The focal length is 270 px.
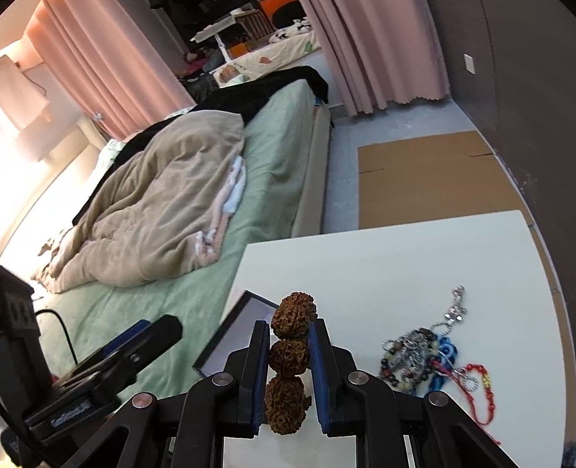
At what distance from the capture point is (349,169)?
124.3cm

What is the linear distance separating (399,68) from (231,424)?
5.579 feet

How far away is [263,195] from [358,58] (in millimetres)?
1224

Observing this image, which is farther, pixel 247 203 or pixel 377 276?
pixel 247 203

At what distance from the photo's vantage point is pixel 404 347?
0.757 feet

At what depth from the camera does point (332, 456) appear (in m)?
0.187

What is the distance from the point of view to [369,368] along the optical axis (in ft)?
0.786

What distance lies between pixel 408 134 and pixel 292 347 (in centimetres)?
142.9

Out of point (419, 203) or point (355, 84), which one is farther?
point (355, 84)

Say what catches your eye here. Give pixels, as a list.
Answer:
- red cord bracelet (481, 391)
- brown bead bracelet (289, 354)

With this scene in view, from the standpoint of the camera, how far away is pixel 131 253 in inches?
19.92

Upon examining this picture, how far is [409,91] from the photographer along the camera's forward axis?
1.343 m

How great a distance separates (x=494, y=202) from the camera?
758 mm

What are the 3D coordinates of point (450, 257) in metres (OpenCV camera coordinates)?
(0.196, 0.024, 0.277)

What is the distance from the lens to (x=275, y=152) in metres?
0.707

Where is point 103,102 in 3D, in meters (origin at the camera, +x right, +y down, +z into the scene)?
(-1.535, -1.166, 1.632)

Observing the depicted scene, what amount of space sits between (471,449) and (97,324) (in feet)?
2.422

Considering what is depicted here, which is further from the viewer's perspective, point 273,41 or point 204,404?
point 273,41
